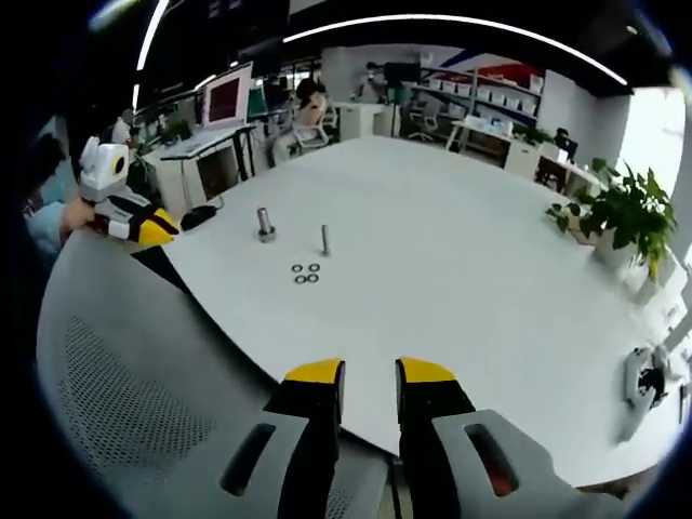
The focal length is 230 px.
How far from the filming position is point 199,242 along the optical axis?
1.405 feet

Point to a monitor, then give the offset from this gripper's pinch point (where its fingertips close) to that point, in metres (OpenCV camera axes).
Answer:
[226,98], offset (-0.534, -0.667, 0.473)

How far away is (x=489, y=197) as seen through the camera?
0.63 metres

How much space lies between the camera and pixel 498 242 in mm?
453

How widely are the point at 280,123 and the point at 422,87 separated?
141.00 inches

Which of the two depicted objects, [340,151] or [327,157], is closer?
[327,157]

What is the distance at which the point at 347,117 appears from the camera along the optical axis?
318.4cm

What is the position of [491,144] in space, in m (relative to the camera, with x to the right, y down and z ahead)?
(2.663, -2.351, 3.758)

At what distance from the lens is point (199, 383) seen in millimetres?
210

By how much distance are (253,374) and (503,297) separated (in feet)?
1.31

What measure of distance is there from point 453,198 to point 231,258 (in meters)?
0.58

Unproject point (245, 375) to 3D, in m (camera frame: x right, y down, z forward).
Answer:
(-0.147, 0.149, 0.233)

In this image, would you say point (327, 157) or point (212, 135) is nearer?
point (212, 135)

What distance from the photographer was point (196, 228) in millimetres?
470

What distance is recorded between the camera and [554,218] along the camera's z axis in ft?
1.90

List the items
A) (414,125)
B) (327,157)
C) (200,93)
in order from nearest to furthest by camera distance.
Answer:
(327,157) < (200,93) < (414,125)

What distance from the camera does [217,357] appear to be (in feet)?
0.81

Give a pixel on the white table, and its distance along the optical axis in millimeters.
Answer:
(454, 249), 429 millimeters

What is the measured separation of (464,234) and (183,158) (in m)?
0.82
